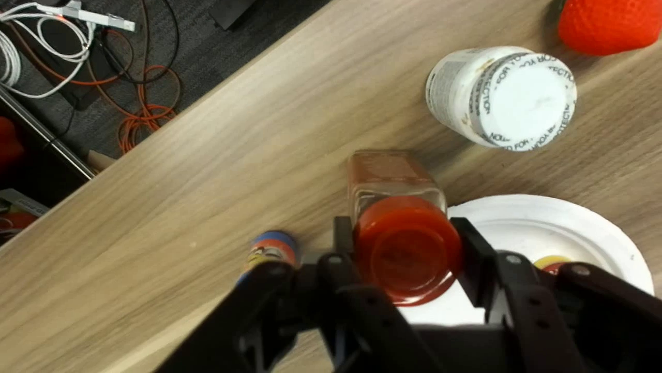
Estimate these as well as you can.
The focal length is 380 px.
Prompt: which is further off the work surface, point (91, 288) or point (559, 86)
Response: Point (559, 86).

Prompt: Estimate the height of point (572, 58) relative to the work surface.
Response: 0.0cm.

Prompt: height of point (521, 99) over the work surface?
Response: 8.4cm.

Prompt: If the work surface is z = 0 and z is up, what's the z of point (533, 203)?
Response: 2.0cm.

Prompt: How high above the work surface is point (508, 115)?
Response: 8.4cm.

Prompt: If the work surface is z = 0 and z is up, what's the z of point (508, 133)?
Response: 8.4cm.

